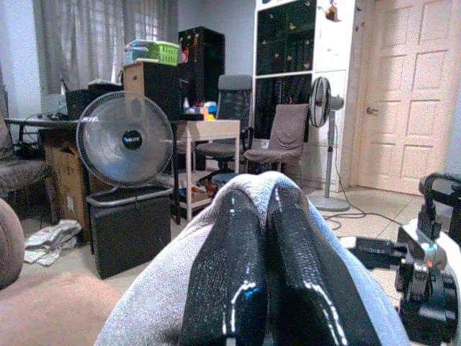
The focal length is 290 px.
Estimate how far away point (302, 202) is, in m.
0.083
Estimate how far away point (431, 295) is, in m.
0.193
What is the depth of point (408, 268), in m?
0.198
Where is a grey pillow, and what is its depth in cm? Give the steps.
Location: (11, 236)
Edges: (12, 210), (12, 282)
Size in pixels = 282 - 210 = 72 px
Real size ≈ 16.5 cm
Depth = focal length * real size / size in pixels = 290 * 16.5 / 72 = 66.5 cm
